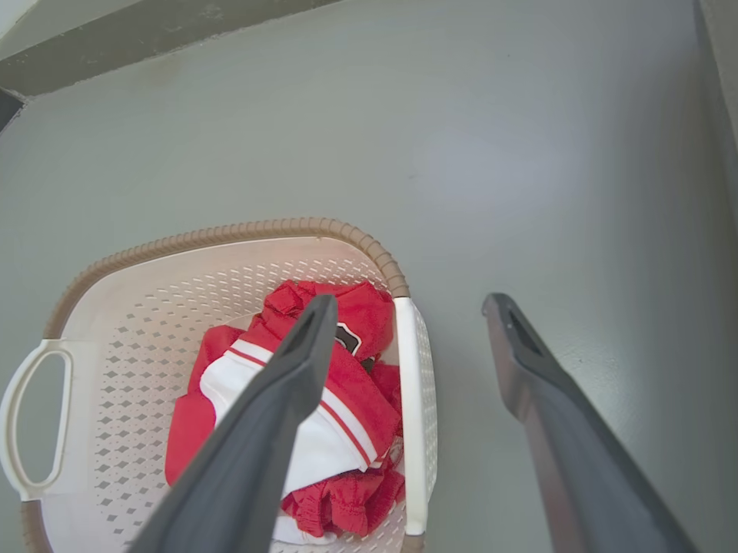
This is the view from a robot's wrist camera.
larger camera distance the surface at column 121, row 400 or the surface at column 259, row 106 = the surface at column 259, row 106
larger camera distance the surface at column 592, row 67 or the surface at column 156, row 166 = the surface at column 156, row 166
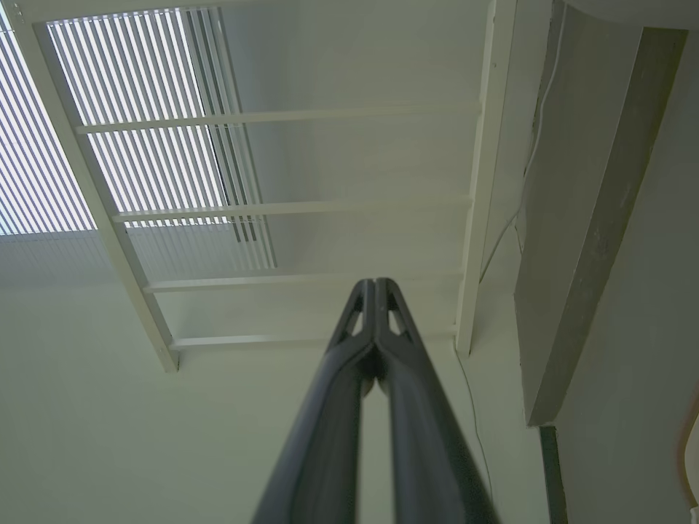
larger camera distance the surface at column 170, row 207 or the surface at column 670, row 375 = the surface at column 170, row 207
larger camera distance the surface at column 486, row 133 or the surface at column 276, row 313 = the surface at column 276, row 313
